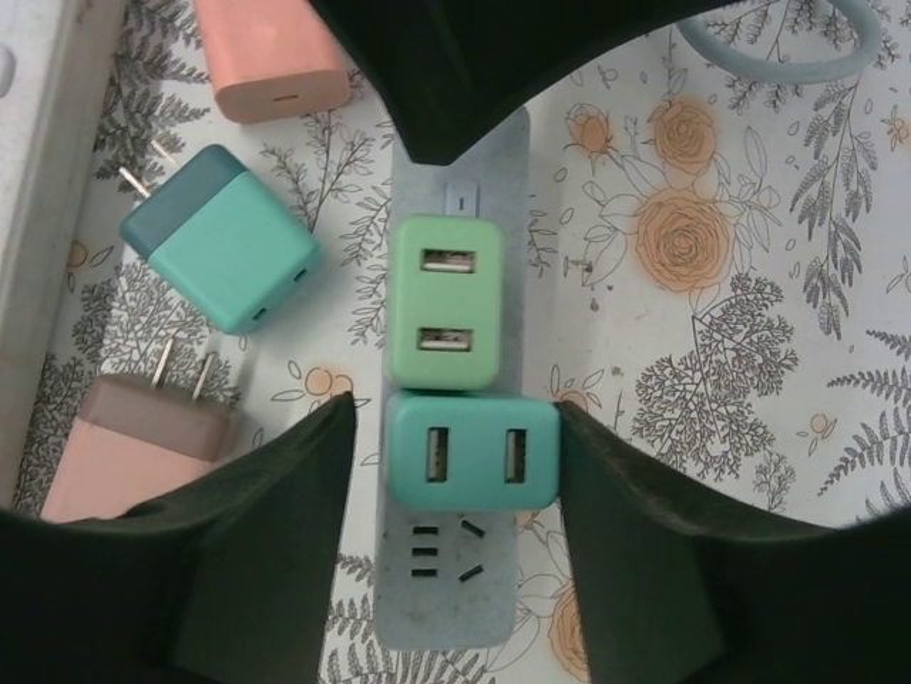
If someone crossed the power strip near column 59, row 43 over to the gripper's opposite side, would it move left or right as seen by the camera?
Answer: right
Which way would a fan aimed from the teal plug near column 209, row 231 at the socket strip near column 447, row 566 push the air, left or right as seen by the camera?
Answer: right
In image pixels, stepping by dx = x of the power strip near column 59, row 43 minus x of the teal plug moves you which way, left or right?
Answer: left
